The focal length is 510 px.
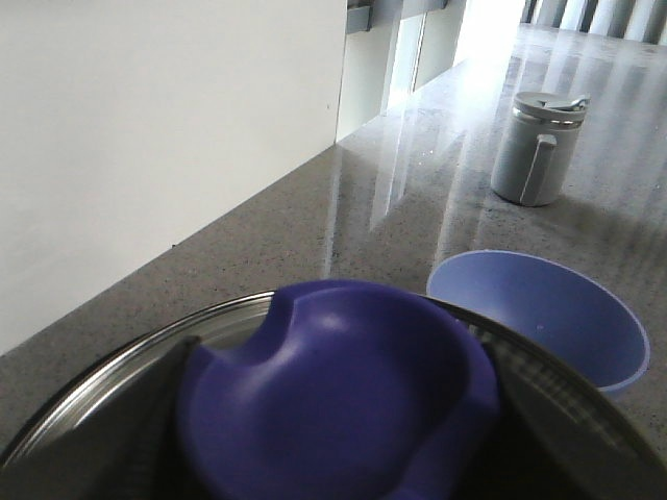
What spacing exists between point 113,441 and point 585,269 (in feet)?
1.817

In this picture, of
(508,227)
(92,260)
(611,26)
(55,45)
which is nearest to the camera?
(55,45)

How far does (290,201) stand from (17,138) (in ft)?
1.044

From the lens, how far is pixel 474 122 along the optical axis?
939mm

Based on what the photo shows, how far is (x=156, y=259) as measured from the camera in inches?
18.69

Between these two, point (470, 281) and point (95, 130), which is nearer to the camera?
point (95, 130)

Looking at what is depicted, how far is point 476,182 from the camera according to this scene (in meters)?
0.710

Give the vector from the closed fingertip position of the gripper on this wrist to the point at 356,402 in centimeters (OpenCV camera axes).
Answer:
(0.5, -0.1, -2.0)

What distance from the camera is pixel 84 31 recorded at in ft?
1.111

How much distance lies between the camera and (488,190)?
2.278 ft

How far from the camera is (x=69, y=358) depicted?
0.364 meters

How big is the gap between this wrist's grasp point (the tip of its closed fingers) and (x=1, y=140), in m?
0.290

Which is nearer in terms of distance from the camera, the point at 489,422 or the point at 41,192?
the point at 489,422

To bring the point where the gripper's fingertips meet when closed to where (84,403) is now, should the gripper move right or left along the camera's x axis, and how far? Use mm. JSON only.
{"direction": "left", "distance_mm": 38}

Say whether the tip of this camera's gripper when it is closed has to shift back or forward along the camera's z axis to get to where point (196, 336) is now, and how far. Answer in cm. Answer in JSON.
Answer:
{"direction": "forward", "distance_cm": 4.9}

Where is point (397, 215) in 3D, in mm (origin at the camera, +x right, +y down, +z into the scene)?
(75, -17, 606)

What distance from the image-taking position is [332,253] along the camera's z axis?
1.710 ft

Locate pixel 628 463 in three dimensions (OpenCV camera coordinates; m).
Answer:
(0.040, 0.032, 0.071)

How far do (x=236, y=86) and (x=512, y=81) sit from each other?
3.065ft

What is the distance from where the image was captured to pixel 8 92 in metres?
0.305

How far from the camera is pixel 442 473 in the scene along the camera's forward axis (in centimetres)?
8.0

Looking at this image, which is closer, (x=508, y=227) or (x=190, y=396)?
(x=190, y=396)

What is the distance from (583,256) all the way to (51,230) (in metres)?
0.513

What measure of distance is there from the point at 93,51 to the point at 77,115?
0.144ft

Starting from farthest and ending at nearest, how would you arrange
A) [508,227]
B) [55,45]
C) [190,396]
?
[508,227] > [55,45] > [190,396]

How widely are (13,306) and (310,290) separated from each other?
329mm

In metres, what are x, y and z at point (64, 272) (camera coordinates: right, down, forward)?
(-0.201, 0.032, 0.386)
